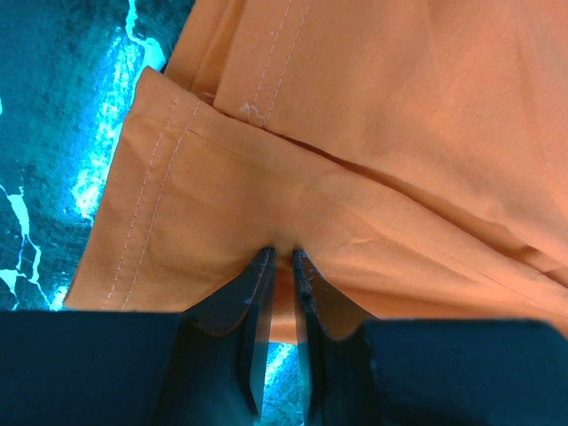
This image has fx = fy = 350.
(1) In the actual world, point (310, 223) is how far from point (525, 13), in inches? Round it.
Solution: 4
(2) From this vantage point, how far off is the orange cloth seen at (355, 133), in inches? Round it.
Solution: 5
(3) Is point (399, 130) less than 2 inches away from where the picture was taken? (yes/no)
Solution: no
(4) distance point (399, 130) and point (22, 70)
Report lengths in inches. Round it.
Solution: 5
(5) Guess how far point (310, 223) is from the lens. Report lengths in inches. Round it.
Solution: 6
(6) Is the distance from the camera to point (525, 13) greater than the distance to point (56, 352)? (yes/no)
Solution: yes
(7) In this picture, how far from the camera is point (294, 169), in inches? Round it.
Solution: 5
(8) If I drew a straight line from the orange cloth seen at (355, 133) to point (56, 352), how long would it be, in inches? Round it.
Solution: 5
